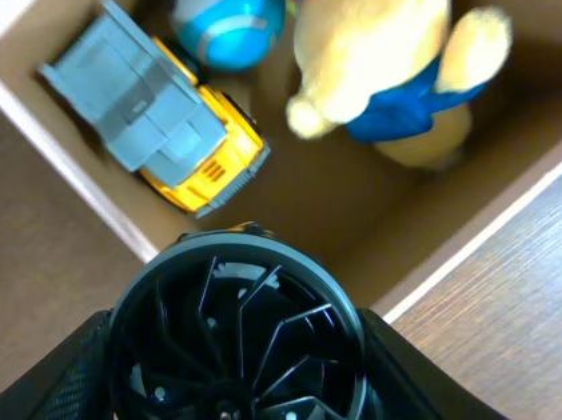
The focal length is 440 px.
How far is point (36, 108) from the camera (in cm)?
18.2
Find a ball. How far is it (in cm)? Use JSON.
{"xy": [226, 18], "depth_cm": 19.7}
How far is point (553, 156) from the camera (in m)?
0.150
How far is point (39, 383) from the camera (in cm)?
6.3
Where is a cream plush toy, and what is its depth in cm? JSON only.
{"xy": [394, 68], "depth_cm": 16.0}
